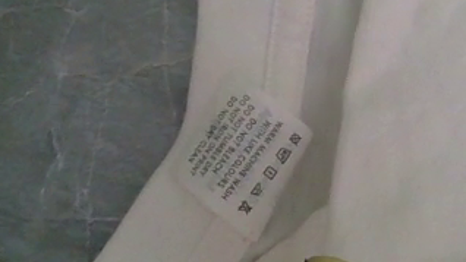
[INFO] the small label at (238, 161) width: 2.5 centimetres
